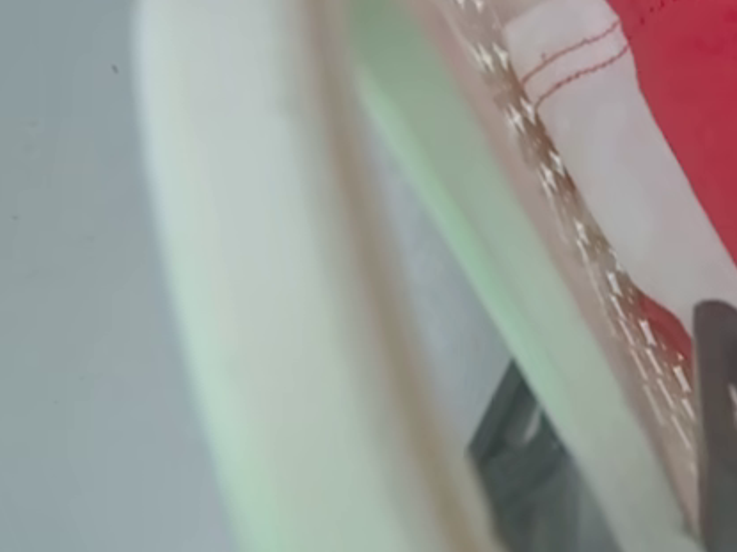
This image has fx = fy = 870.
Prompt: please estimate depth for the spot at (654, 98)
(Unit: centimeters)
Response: about 20.0 centimeters

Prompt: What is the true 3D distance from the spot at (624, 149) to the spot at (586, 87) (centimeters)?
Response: about 1.8 centimeters

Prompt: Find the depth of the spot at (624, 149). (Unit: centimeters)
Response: about 20.5 centimeters

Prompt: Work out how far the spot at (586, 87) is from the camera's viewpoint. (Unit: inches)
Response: about 8.1 inches

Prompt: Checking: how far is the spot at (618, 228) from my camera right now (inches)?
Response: about 8.1 inches

